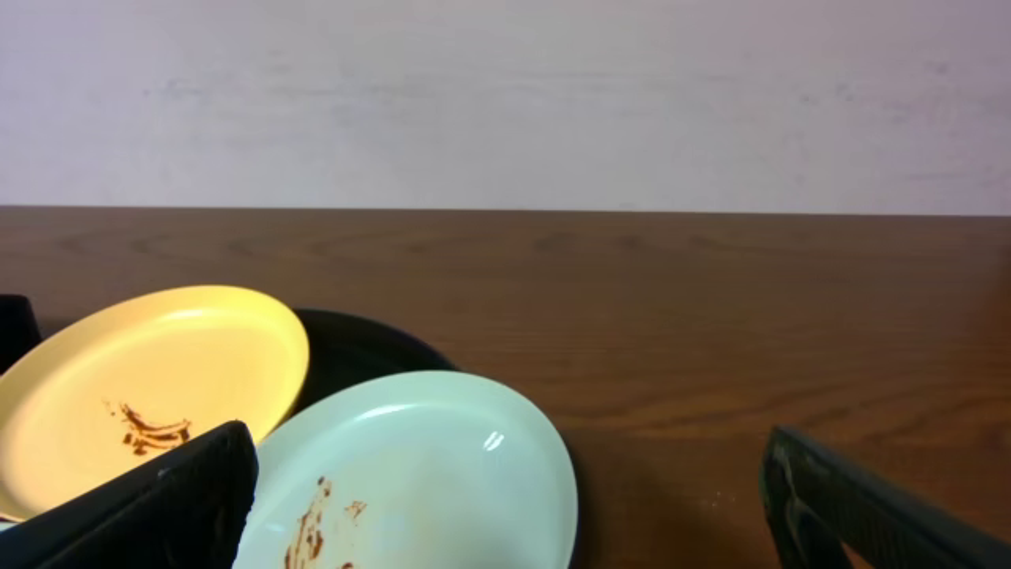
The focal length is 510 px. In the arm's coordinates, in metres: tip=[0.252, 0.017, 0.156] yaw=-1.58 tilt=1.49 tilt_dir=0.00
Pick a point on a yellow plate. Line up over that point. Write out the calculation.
Yellow plate: pixel (184, 361)
Spot straight below the gripper: below the picture
Gap right in the picture ≈ -0.216 m
Gap up in the picture ≈ 0.198 m
Picture right, in the arm's axes = (cos(yaw), sin(yaw)) = (cos(-1.58), sin(-1.58)) = (-0.009, -1.000)
Picture up, in the arm's axes = (-sin(yaw), cos(yaw)) = (1.000, -0.009)
Move = gap right × picture right + gap up × picture up = -0.216 × (-0.009, -1.000) + 0.198 × (1.000, -0.009) = (0.200, 0.214) m
New position = tip + move = (0.252, 0.017) + (0.200, 0.214) = (0.452, 0.231) m
Distance to move = √(0.200² + 0.214²) = 0.293 m
Lined up before the move (within 0.02 m)? 0.293 ≥ 0.02, so no
